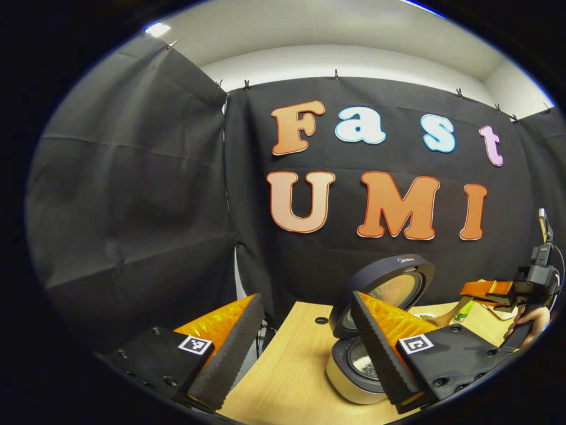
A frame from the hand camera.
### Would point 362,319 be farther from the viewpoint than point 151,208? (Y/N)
N

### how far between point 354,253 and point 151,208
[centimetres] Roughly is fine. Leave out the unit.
86

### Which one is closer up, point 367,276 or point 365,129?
point 367,276

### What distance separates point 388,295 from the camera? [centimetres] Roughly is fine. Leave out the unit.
32

